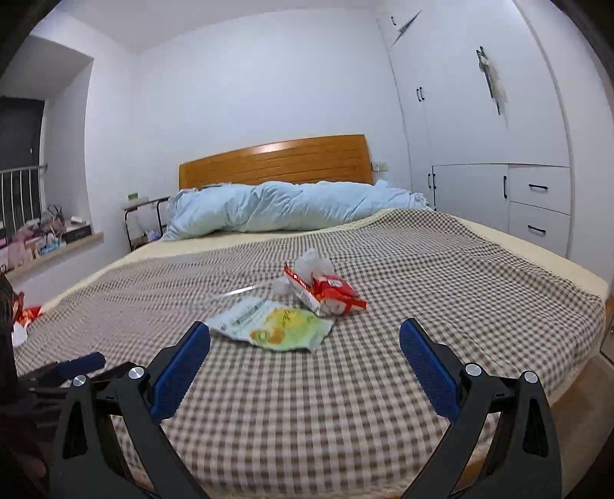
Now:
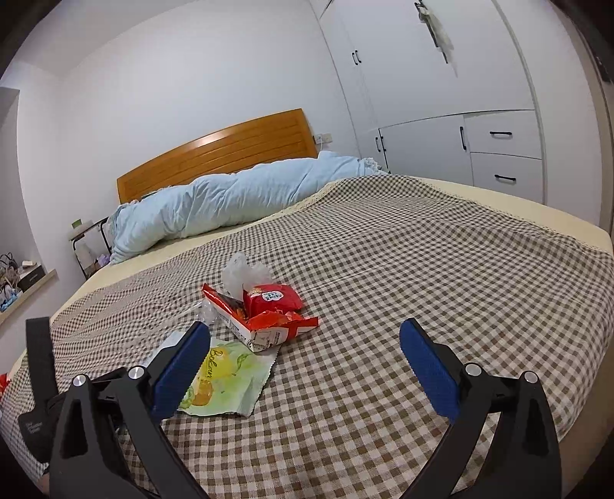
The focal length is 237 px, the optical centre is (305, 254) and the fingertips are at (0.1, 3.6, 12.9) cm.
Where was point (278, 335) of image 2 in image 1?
[338, 307]
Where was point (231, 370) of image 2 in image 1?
[301, 324]
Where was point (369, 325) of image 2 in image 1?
[401, 312]
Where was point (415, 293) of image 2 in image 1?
[437, 299]
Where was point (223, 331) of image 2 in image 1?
[291, 303]
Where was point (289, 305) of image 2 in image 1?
[346, 292]
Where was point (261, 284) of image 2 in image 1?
[326, 274]
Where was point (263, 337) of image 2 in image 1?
[328, 306]
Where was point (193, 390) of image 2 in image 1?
[269, 333]
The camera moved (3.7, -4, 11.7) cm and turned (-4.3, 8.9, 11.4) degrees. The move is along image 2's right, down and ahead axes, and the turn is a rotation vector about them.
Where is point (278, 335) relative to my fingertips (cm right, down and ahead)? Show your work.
Match in image 1: (338, 307)
Lens distortion: small
With the camera's turn undone = (338, 307) rotated by (4.3, -8.9, -11.4) degrees = (309, 284)
Disparity in y = 284 - 335 = -51 px
Pixels from centre = 284 - 254 = 30 px
Depth = (focal length × move down - pixels from centre × move ahead) / disparity = (237 × (-4) - 30 × 11.7) / (-51) = (-948 - 351) / (-51) = -1299 / (-51) = 25.5 cm
Right of the camera ≈ -3.1 cm
Down from the camera ≈ 9.1 cm
Offset = (right, down, depth) - fingertips = (-3.1, 9.1, 25.5) - (0.1, 3.6, 12.9) = (-3.2, 5.5, 12.6) cm
Between the fingers? no
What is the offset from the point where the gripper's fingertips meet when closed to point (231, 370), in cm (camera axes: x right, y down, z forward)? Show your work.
Match in image 1: (301, 324)
Lens distortion: too large to triangulate
Depth by eye ≈ 21.4 cm
Right of the camera ≈ -7.6 cm
Down from the camera ≈ 12.0 cm
Offset = (right, down, depth) - fingertips = (-7.6, 12.0, 21.4) - (0.1, 3.6, 12.9) = (-7.7, 8.4, 8.5) cm
Between the fingers? no
